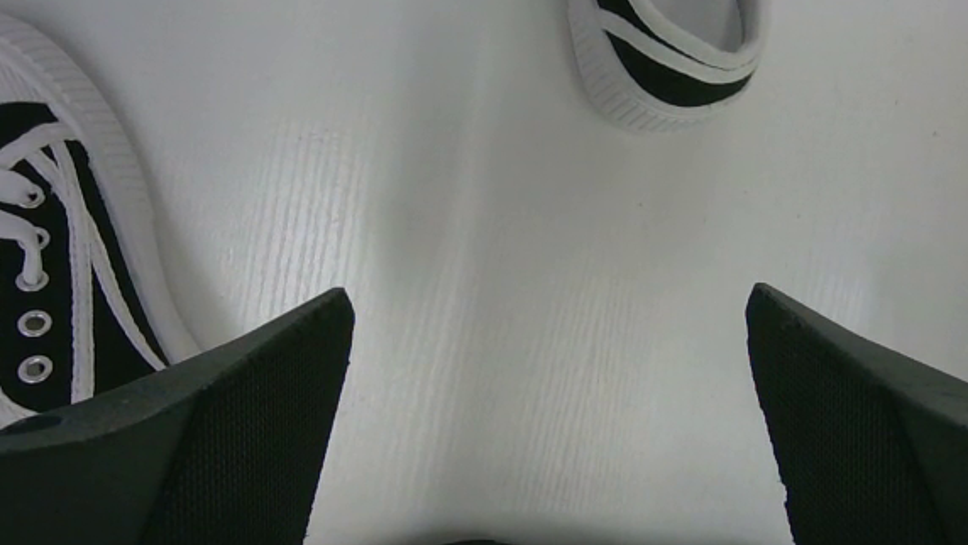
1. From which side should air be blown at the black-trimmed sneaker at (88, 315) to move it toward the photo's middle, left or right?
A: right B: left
B
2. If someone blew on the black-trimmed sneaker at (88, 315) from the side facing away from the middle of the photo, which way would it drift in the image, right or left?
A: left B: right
B
